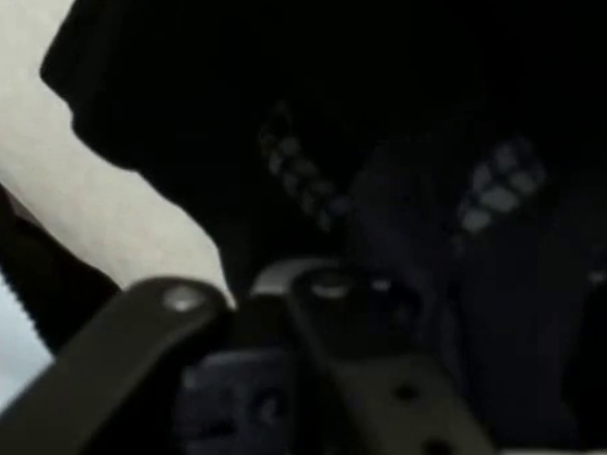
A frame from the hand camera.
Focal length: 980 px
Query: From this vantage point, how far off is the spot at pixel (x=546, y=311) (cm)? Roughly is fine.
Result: From the viewpoint of this photo, the spot at pixel (x=546, y=311) is 13 cm away.
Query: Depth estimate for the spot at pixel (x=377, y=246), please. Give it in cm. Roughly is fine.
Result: The distance between the lens and the spot at pixel (x=377, y=246) is 13 cm.
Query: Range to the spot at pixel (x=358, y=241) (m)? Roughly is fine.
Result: Relative to the camera, the spot at pixel (x=358, y=241) sits at a depth of 0.14 m.
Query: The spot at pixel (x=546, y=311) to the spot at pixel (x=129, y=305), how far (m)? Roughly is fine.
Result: The spot at pixel (x=546, y=311) and the spot at pixel (x=129, y=305) are 0.05 m apart.
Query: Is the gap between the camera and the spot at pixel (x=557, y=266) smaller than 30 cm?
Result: Yes.
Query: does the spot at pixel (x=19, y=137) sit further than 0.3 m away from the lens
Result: Yes.
